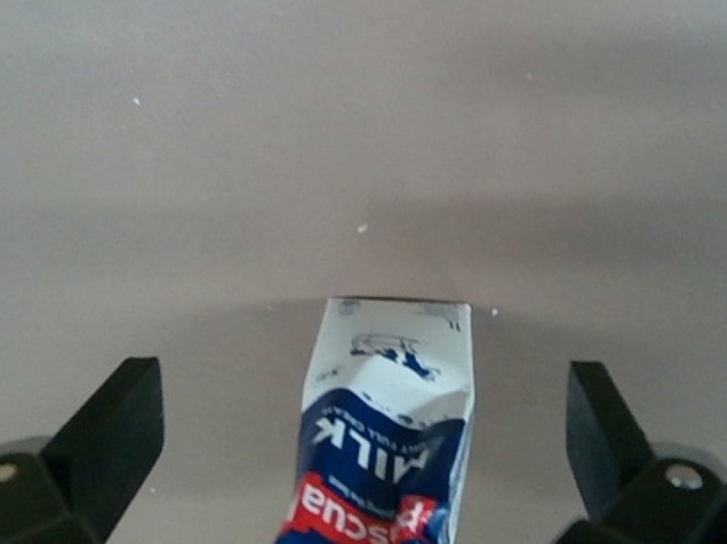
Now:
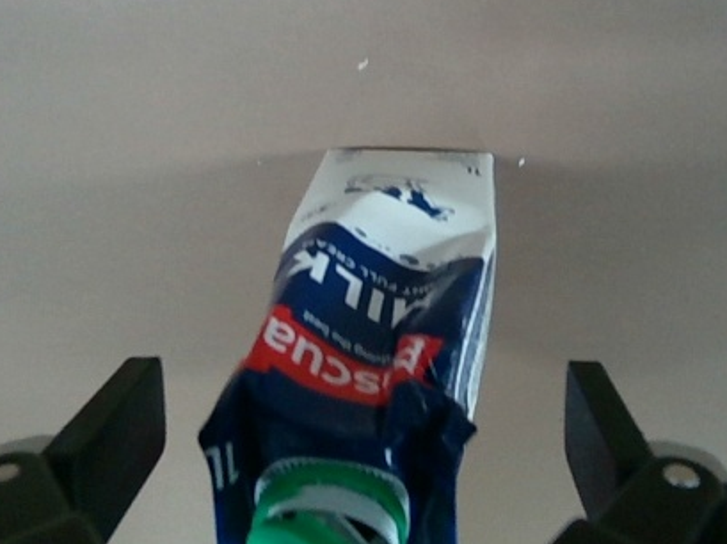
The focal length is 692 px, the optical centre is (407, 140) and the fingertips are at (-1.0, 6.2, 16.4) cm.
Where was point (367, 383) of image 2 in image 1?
[378, 536]
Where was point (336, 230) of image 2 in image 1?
[348, 396]
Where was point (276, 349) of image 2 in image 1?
[312, 512]
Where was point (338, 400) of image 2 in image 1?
out of view
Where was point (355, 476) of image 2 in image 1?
out of view
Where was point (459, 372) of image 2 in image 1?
[448, 532]
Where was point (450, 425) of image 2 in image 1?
out of view
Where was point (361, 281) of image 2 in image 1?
[369, 443]
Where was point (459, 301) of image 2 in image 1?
[446, 463]
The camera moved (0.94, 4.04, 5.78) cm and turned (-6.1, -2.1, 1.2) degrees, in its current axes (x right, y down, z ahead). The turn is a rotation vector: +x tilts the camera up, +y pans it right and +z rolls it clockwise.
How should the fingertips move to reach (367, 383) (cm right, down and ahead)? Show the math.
Same point in image 1: (378, 536)
Lens distortion: too large to triangulate
Depth by eye ≈ 15.4 cm
Right of the camera = (x - centre x) * depth / focal length = (367 - 407) * 15.4 / 692 = -0.9 cm
Down from the camera = (y - centre y) * depth / focal length = (383 - 140) * 15.4 / 692 = 5.4 cm
Offset = (right, down, depth) - fingertips = (-0.9, 5.4, 15.4) - (-1.0, 6.2, 16.4) = (0.1, -0.8, -1.0) cm
Between the fingers? yes
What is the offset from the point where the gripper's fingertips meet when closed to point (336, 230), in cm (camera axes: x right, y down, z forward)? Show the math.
Same point in image 1: (348, 396)
Lens distortion: small
Corrected for the turn = (348, 396) rotated by (6.1, 2.1, -1.2) degrees = (379, 316)
Shift in y = 316 - 230 = 86 px
Pixels from centre = 316 - 140 = 176 px
Depth = (focal length * move down - pixels from centre * move ahead) / shift = (692 * 4.04 - 176 * 5.78) / 86 = (2795.68 - 1017.28) / 86 = 1778.4 / 86 = 20.7 cm
Right of the camera = (x - centre x) * depth / focal length = (336 - 407) * 20.7 / 692 = -2.1 cm
Down from the camera = (y - centre y) * depth / focal length = (230 - 140) * 20.7 / 692 = 2.7 cm
Offset = (right, down, depth) - fingertips = (-2.1, 2.7, 20.7) - (-1.0, 6.2, 16.4) = (-1.1, -3.5, 4.3) cm
Between the fingers? no
